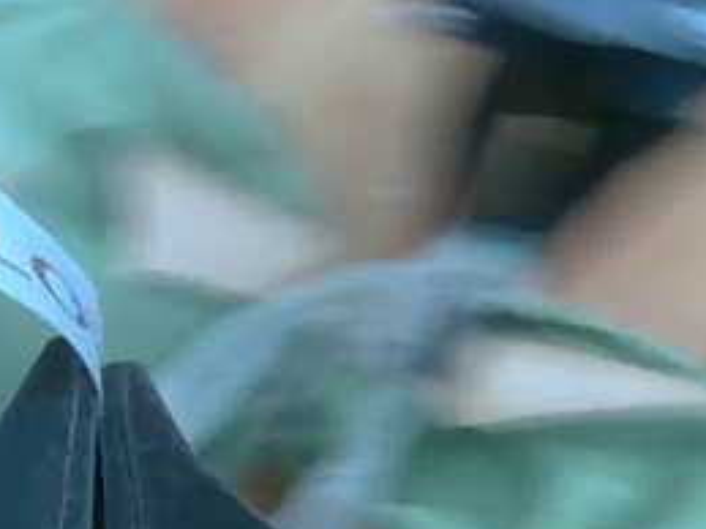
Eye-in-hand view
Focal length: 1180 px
As for the surface at (581, 104) and the surface at (522, 464), the farther away is the surface at (522, 464).
The z-distance from the camera to the surface at (230, 61) is 51.0 centimetres.
Measured from the camera, the surface at (55, 426) is 11.0 centimetres away.
